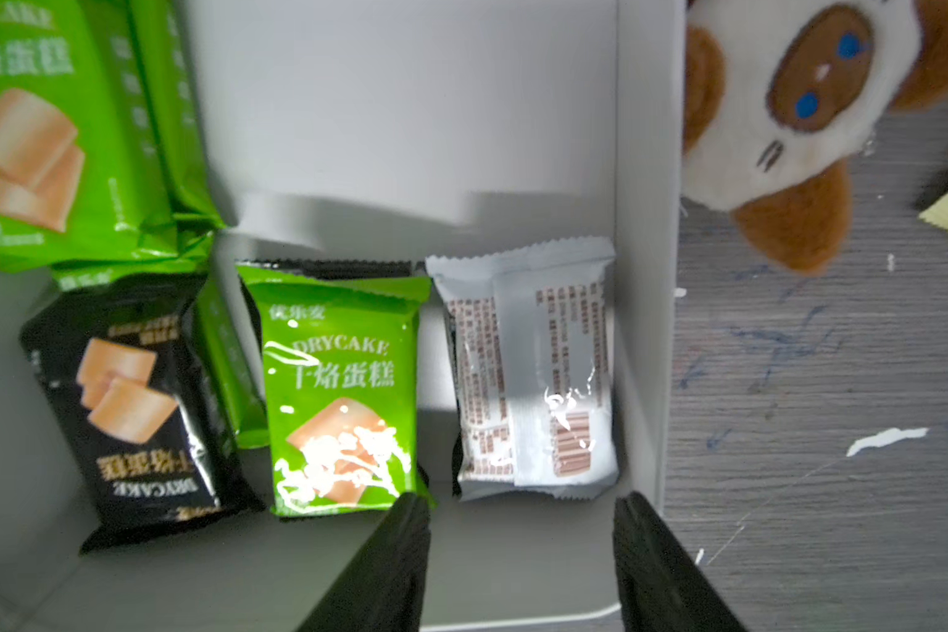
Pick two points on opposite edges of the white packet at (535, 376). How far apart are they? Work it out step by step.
Physical span ≈ 7.6 cm
Edge pixels: (519, 249), (551, 494)
Span in pixels = √((551 - 519)² + (494 - 249)²) = 247 px
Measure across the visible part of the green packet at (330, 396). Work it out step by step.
Physical span ≈ 6.5 cm
Edge pixels: (328, 513), (334, 280)
Span in pixels = √((334 - 328)² + (513 - 280)²) = 233 px
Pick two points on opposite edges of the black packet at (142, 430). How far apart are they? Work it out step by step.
Physical span ≈ 7.2 cm
Edge pixels: (107, 285), (168, 534)
Span in pixels = √((168 - 107)² + (534 - 285)²) = 256 px
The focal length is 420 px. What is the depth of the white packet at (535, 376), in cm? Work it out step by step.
Distance from the camera = focal length · physical span / span in pixels = 420 · 7.6 / 247 = 12.9 cm
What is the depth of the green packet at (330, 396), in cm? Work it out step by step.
Distance from the camera = focal length · physical span / span in pixels = 420 · 6.5 / 233 = 11.7 cm
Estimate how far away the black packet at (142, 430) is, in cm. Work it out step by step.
Distance from the camera = focal length · physical span / span in pixels = 420 · 7.2 / 256 = 11.8 cm
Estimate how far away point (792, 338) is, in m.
0.16
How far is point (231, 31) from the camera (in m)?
0.12
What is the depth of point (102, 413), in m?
0.12
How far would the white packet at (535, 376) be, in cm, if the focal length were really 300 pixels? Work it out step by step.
Distance from the camera = focal length · physical span / span in pixels = 300 · 7.6 / 247 = 9.2 cm
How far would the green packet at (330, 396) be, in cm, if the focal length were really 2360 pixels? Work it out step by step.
Distance from the camera = focal length · physical span / span in pixels = 2360 · 6.5 / 233 = 65.8 cm
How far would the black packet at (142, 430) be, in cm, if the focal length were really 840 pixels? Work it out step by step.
Distance from the camera = focal length · physical span / span in pixels = 840 · 7.2 / 256 = 23.6 cm
